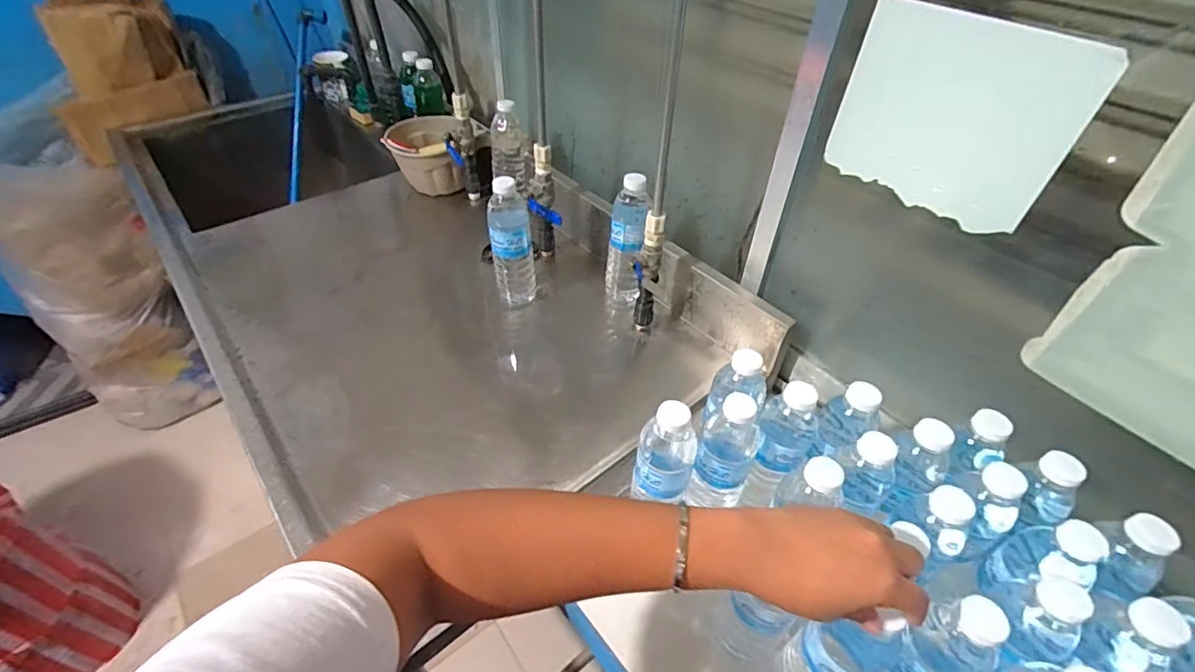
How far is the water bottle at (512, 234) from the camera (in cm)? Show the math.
Edges: (503, 176), (518, 307)
Physical size ≈ 19.6 cm
Size in the image = √((518 − 503)² + (307 − 176)²) = 132 px
Focal length ≈ 530 px
Depth = focal length × physical size / size in the image = 530 × 19.6 / 132 = 78.7 cm
